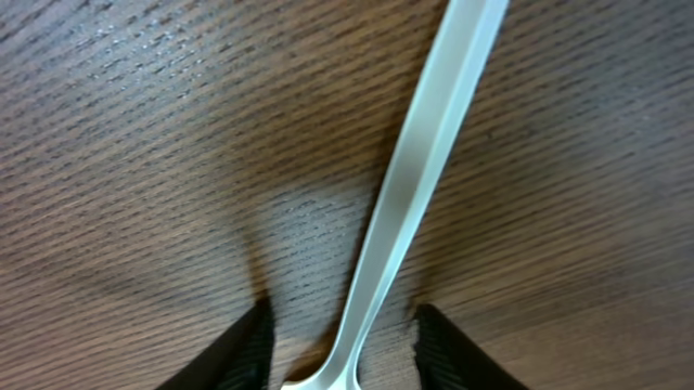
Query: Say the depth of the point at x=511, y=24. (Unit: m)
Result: Estimated at 0.061 meters.
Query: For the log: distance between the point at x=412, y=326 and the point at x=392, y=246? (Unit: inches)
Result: About 1.4 inches, straight-line.
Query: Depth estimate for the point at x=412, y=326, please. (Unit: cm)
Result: Its depth is about 10.6 centimeters.
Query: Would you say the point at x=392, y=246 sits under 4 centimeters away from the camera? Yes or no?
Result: No.
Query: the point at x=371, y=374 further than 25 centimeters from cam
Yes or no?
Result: No.
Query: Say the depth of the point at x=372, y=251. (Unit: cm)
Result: It's about 8.7 centimeters away.
